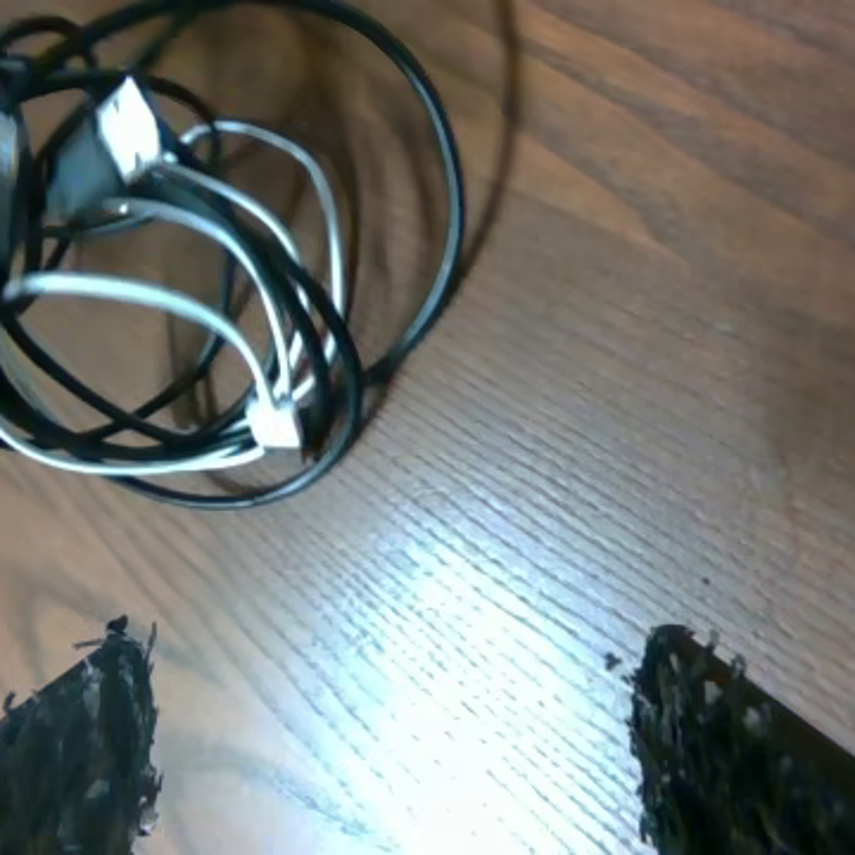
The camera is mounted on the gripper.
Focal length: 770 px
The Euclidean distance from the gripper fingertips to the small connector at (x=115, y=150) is 14.7 cm.
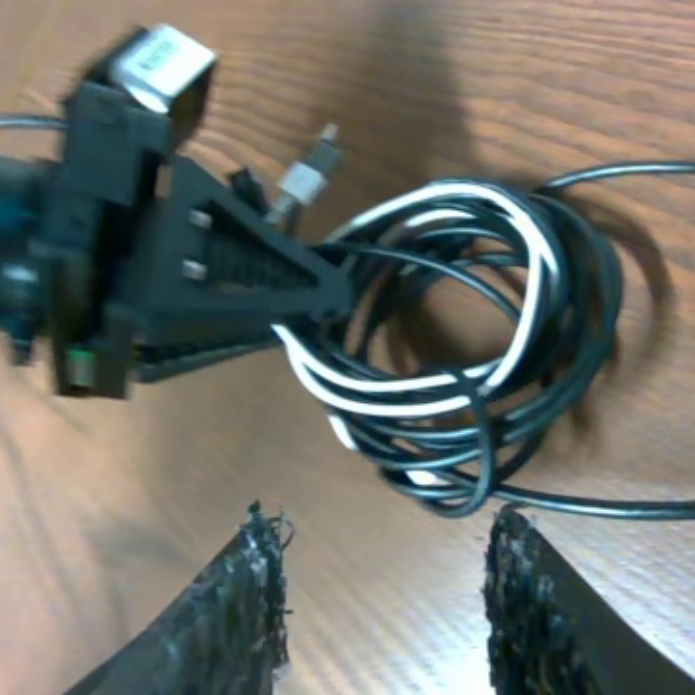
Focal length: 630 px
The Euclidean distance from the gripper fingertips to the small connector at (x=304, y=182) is 19.2 cm.
